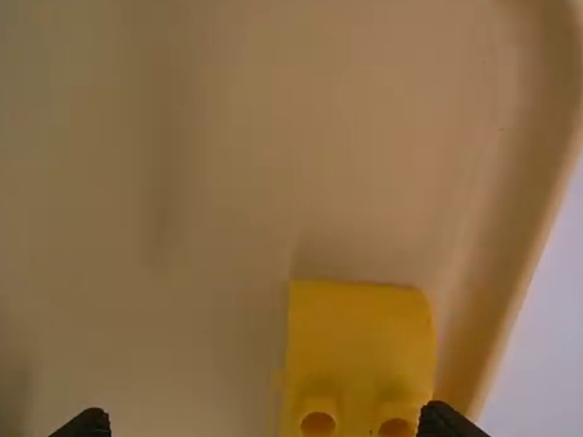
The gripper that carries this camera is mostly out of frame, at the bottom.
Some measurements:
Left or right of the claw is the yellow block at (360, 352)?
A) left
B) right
B
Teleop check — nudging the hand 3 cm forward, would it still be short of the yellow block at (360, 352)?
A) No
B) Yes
A
